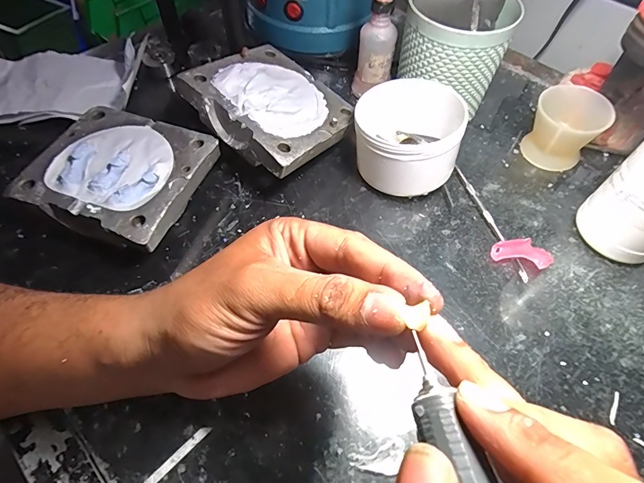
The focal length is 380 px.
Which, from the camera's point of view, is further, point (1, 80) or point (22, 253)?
point (1, 80)

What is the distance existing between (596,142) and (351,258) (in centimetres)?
36.6

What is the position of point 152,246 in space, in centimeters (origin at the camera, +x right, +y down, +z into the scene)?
(-12.7, 0.4, 28.8)

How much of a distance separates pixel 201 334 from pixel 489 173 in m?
0.319

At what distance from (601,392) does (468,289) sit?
4.31 inches

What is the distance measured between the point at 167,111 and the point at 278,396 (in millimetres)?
365

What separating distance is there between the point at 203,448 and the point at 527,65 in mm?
527

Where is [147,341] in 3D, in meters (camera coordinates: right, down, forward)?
(-0.079, 0.045, 0.173)

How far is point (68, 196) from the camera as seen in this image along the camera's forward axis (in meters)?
0.296

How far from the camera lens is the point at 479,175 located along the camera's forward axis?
371mm

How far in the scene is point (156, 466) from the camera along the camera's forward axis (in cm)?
23.9

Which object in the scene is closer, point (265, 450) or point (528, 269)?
point (265, 450)

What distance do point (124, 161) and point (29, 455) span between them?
21.5 centimetres

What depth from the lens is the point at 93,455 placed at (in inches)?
9.44

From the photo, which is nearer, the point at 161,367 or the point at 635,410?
the point at 161,367

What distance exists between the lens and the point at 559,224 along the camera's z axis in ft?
1.128

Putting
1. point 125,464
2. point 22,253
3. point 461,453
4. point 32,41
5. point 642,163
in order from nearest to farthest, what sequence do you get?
point 461,453 → point 125,464 → point 642,163 → point 22,253 → point 32,41

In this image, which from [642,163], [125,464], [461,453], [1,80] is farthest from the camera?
[1,80]

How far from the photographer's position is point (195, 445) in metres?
0.243

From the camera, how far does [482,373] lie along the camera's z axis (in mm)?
132

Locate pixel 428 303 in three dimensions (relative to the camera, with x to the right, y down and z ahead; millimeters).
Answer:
(38, 22, 137)

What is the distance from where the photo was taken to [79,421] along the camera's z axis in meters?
0.250

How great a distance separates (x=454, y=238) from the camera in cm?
33.3
